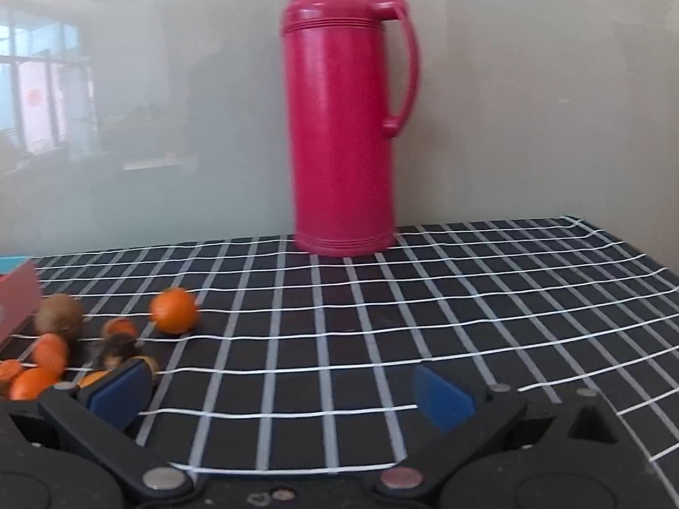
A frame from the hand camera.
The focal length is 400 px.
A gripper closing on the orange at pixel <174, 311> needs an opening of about 4.1 cm.
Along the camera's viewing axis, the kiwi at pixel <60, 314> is 30.7 cm out.
